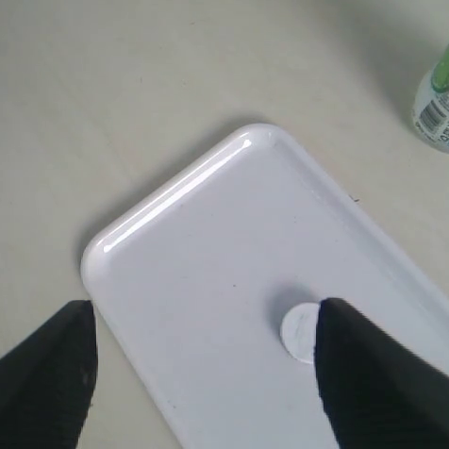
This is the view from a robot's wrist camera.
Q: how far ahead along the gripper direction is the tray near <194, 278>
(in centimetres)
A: 21.0 centimetres
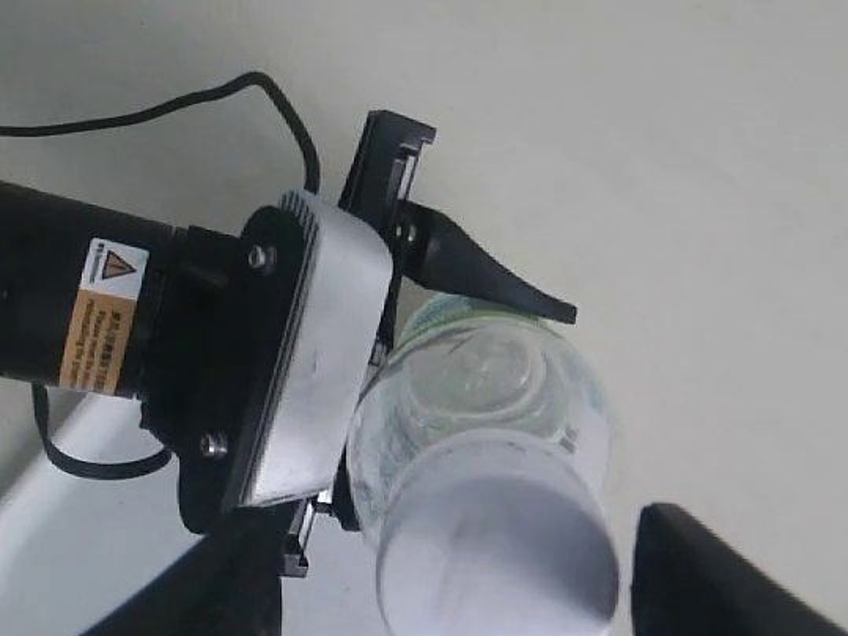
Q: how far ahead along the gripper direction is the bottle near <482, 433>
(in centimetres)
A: 2.1 centimetres
